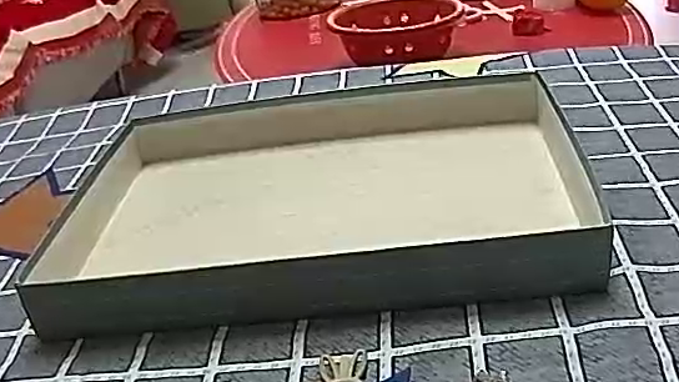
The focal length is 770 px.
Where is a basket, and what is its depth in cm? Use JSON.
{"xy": [413, 33], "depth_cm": 91.8}
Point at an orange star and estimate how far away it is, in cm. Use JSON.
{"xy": [11, 224], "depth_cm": 48.3}
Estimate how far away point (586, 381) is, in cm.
31.0
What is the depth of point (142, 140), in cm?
52.2
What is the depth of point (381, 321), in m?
0.353
